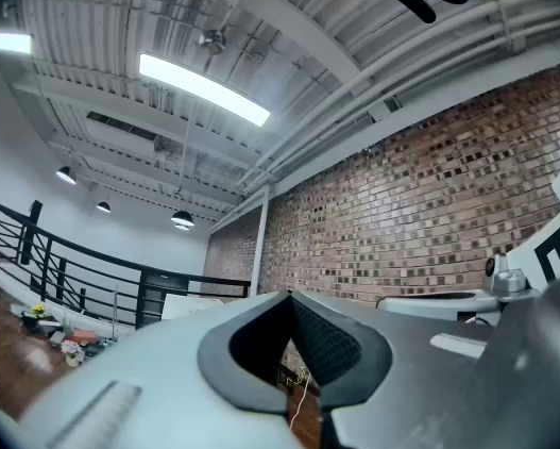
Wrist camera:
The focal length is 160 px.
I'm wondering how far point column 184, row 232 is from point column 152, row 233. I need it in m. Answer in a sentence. The 3D distance between point column 152, row 233 and point column 184, row 232 comes to 1.140 m.
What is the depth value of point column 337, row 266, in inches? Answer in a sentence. From the viewpoint of this photo, point column 337, row 266 is 54.5 in away.
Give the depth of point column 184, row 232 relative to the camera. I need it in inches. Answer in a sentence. The distance between the lens and point column 184, row 232 is 215.0 in.
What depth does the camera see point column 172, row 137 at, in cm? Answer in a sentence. The distance from the camera to point column 172, row 137 is 190.6 cm.
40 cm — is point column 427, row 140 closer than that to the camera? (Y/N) N
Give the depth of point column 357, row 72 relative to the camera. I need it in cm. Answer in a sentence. Point column 357, row 72 sits 90.7 cm from the camera.
